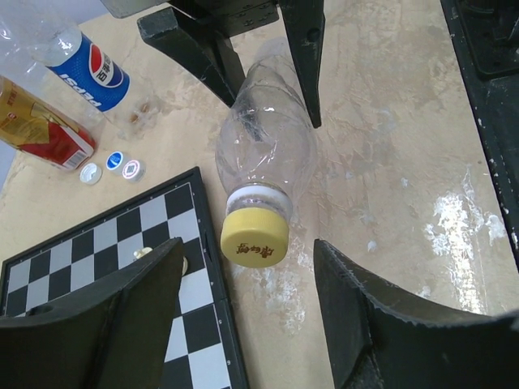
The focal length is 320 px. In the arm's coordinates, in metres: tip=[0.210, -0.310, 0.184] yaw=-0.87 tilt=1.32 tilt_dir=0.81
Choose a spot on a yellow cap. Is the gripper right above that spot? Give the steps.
Yellow cap: pixel (255, 232)
Where the gripper would land: (247, 249)
Error right in the picture ≈ 0.012 m
Error up in the picture ≈ 0.000 m
Picture right, in the arm's axes = (cos(yaw), sin(yaw)) = (cos(-0.87), sin(-0.87)) = (0.645, -0.764)
Picture up, in the arm's axes = (-sin(yaw), cos(yaw)) = (0.764, 0.645)
Move = error right × picture right + error up × picture up = 0.012 × (0.645, -0.764) + 0.000 × (0.764, 0.645) = (0.008, -0.009) m
Goal = tip + move = (0.210, -0.310) + (0.008, -0.009) = (0.218, -0.319) m
Distance to move = √(0.008² + (-0.009)²) = 0.012 m
Lined up (within 0.02 m)? 0.012 < 0.02, so yes
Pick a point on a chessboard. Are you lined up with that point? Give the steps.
Chessboard: pixel (204, 360)
Where the gripper would land: (247, 249)
Error right in the picture ≈ -0.109 m
Error up in the picture ≈ -0.050 m
Picture right, in the arm's axes = (cos(yaw), sin(yaw)) = (cos(-0.87), sin(-0.87)) = (0.645, -0.764)
Picture up, in the arm's axes = (-sin(yaw), cos(yaw)) = (0.764, 0.645)
Move = error right × picture right + error up × picture up = -0.109 × (0.645, -0.764) + (-0.050) × (0.764, 0.645) = (-0.109, 0.051) m
Goal = tip + move = (0.210, -0.310) + (-0.109, 0.051) = (0.101, -0.259) m
Distance to move = √((-0.109)² + 0.051²) = 0.120 m
Lined up (within 0.02 m)? 0.120 ≥ 0.02, so no
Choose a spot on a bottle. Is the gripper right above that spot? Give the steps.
Bottle: pixel (265, 158)
Where the gripper would land: (247, 249)
Error right in the picture ≈ 0.014 m
Error up in the picture ≈ 0.041 m
Picture right, in the arm's axes = (cos(yaw), sin(yaw)) = (cos(-0.87), sin(-0.87)) = (0.645, -0.764)
Picture up, in the arm's axes = (-sin(yaw), cos(yaw)) = (0.764, 0.645)
Move = error right × picture right + error up × picture up = 0.014 × (0.645, -0.764) + 0.041 × (0.764, 0.645) = (0.040, 0.016) m
Goal = tip + move = (0.210, -0.310) + (0.040, 0.016) = (0.250, -0.294) m
Distance to move = √(0.040² + 0.016²) = 0.043 m
Lined up (within 0.02 m)? 0.043 ≥ 0.02, so no
